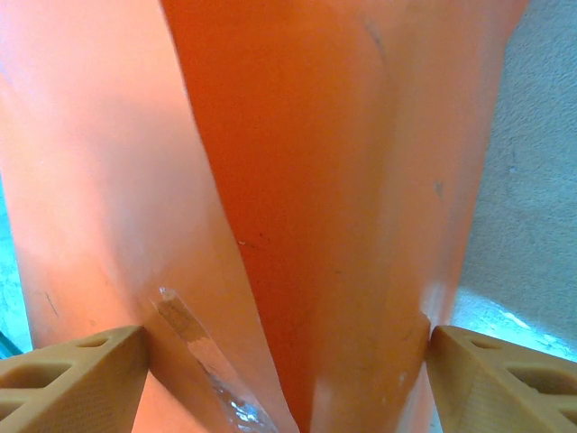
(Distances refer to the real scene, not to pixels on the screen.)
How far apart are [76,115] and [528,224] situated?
0.116 meters

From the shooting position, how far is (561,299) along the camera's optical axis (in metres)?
0.095

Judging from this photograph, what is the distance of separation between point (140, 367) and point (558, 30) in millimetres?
132

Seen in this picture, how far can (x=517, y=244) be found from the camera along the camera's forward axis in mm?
98

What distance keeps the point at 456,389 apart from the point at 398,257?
3.6 centimetres

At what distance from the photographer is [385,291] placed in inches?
2.80

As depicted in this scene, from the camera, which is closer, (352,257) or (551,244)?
(352,257)

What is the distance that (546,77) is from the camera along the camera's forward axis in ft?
0.287

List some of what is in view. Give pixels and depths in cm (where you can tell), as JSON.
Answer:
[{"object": "clear tape strip", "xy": [194, 338]}, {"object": "paper", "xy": [325, 180], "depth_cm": 6.2}]

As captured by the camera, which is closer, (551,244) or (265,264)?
(265,264)

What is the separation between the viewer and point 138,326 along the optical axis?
9.0 cm

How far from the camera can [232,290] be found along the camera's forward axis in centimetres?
6.7

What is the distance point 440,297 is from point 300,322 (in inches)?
1.96

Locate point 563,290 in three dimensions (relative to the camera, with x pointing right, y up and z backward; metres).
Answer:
(0.074, -0.020, -0.094)

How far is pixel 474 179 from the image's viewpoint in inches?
3.85

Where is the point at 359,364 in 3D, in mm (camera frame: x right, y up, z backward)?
(15, -30, -71)

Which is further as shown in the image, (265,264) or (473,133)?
(473,133)

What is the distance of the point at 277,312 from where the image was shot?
0.215 ft
